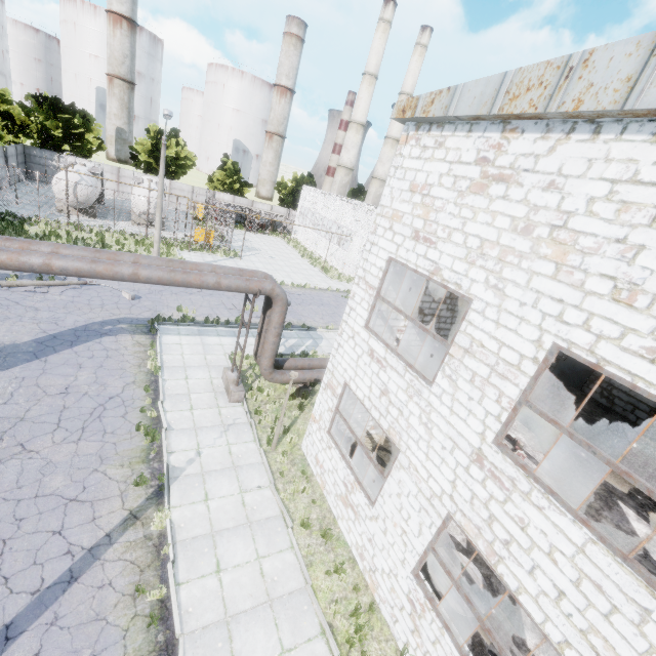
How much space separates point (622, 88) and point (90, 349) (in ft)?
58.4

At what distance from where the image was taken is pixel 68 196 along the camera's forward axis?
28312mm

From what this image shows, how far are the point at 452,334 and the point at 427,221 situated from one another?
6.49m

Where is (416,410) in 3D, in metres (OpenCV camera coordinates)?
(2.03, 1.89, 7.52)

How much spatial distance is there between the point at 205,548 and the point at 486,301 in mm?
8978

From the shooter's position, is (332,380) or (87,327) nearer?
(332,380)

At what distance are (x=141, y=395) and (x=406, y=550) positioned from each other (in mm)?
10627

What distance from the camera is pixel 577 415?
10.6 metres

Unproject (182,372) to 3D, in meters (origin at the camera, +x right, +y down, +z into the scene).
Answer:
(-6.44, 1.98, 14.55)

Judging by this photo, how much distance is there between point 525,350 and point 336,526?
7856mm

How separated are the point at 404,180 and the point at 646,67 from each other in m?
4.61

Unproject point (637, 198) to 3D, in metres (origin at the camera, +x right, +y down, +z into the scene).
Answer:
(4.08, -1.71, 4.33)

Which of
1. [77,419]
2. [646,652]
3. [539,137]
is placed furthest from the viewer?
[77,419]

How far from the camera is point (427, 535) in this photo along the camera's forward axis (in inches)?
279

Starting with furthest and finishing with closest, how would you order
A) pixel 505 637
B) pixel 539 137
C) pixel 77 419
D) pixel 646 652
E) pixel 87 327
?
pixel 87 327 > pixel 77 419 > pixel 505 637 > pixel 539 137 > pixel 646 652

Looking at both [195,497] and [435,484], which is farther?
[195,497]

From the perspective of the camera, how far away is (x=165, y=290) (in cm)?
2167

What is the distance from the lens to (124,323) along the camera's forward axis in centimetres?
1680

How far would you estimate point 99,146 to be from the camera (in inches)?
1650

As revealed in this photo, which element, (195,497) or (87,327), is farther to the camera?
(87,327)

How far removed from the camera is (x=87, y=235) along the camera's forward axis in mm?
27109

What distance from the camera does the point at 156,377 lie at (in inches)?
542

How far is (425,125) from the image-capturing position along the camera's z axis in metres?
7.64
